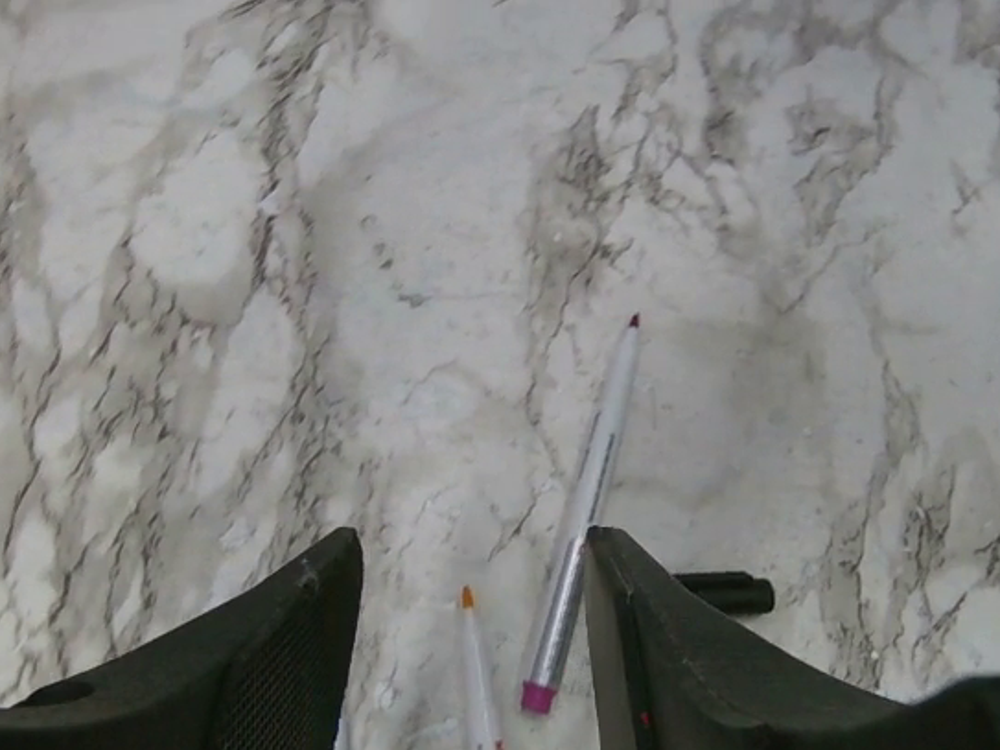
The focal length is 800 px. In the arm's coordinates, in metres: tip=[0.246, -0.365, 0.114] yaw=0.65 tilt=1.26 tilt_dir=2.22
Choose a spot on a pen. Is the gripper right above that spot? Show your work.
Pen: at (560, 601)
Where the gripper would land: (477, 628)
Gap right in the image: about 0.025 m
Gap up in the image: about 0.006 m
Image right, in the arm's axes = (cos(yaw), sin(yaw)) = (cos(0.65), sin(0.65)) = (0.796, 0.605)
Image up, in the arm's axes = (-sin(yaw), cos(yaw)) = (-0.605, 0.796)
Move = gap right * image right + gap up * image up = 0.025 * (0.796, 0.605) + 0.006 * (-0.605, 0.796) = (0.016, 0.020) m
Goal = tip + move = (0.246, -0.365) + (0.016, 0.020) = (0.262, -0.345) m
Length of the move = sqrt(0.016^2 + 0.020^2) = 0.026 m
Lined up (within 0.02 m)? 0.026 >= 0.02, so no
